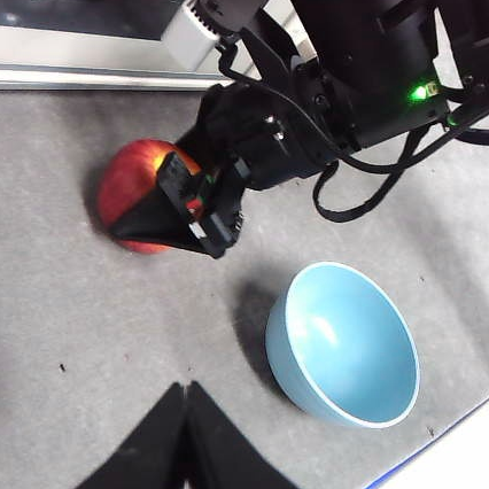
Of the two, the apple located at (130,175) and the bowl located at (342,356), the one nearest the camera is the apple.
The true width of the bowl located at (342,356) is 0.114 m.
The straight-line distance between the apple located at (130,175) and the bowl located at (342,356) is 0.226 m.
